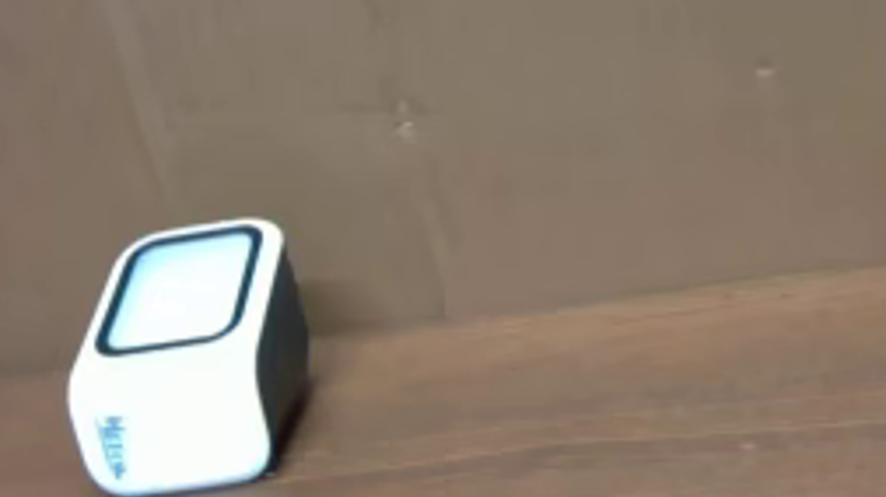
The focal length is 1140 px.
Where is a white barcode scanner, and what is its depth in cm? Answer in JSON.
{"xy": [187, 379], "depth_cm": 50.4}
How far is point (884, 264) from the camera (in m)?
0.628
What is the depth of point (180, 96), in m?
0.619
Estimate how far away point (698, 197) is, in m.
0.622
